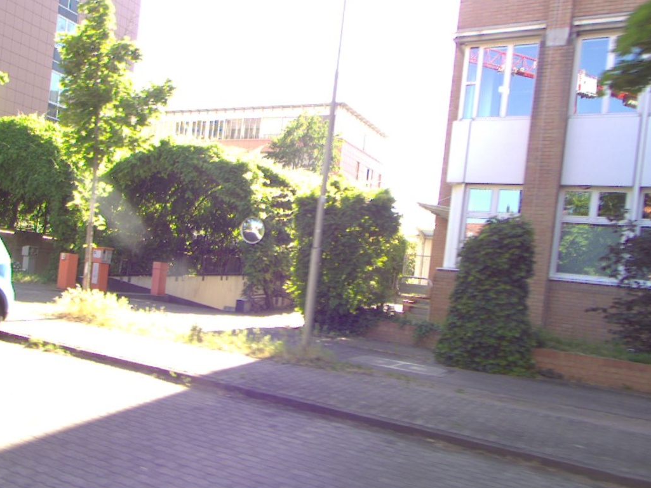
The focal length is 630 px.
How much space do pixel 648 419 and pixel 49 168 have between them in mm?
20980

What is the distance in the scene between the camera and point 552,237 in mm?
15408

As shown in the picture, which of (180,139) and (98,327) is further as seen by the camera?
(180,139)

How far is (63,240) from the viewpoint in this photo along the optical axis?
884 inches

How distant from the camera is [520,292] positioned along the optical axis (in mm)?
10697

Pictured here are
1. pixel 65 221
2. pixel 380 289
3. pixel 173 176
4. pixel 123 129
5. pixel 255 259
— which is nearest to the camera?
pixel 123 129

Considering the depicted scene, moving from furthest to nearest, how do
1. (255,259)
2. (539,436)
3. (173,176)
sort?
(173,176) > (255,259) > (539,436)

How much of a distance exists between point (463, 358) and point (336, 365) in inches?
112

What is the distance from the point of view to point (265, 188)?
20.9 meters

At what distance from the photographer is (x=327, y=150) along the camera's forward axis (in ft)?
30.2

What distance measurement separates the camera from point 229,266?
33.0 metres

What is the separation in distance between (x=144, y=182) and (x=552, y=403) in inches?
723

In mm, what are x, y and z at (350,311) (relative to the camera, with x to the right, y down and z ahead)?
(518, 1460, 14071)

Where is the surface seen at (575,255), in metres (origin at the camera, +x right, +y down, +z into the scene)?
(5.89, 0.29, 15.83)

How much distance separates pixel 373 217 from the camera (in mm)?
13955

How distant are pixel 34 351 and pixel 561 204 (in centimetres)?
1271

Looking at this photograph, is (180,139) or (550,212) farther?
(180,139)

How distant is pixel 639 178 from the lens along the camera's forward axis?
50.0 ft

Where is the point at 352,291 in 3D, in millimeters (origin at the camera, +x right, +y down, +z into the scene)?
(559, 1014, 13948)

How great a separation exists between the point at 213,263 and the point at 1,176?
1012cm

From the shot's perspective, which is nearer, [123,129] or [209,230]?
[123,129]

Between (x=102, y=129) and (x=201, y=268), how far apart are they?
2237 cm

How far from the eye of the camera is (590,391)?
32.5ft
